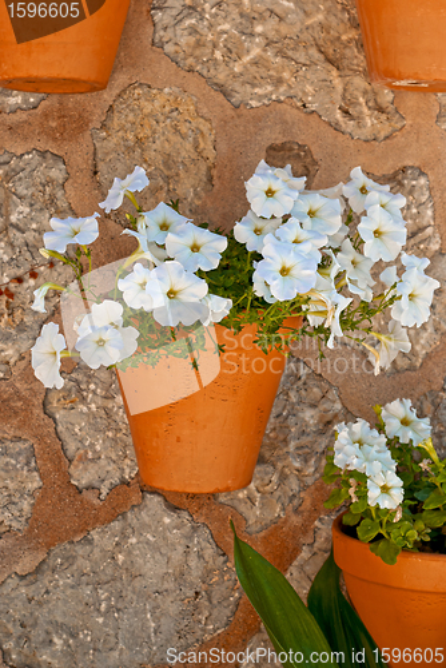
Operator: Determine whether the orange clay pot @ [203, 414] is located at a distance greater than 200 cm from the camera.
Robot: No.
Operator: Is the surface at [241, 103] nearer to the camera than the white flower bloom @ [48, 356], or the other way round?
Robot: The white flower bloom @ [48, 356].
Operator: Any idea how far the white flower bloom @ [48, 356] is from the orange clay pot @ [203, 414]?
Robot: 16.9 cm.
Operator: Give me the depth of the surface at [417, 67].
Robot: 91.9 cm.
Operator: Need depth of the surface at [395, 131] from the camera.
Robot: 106.6 cm.
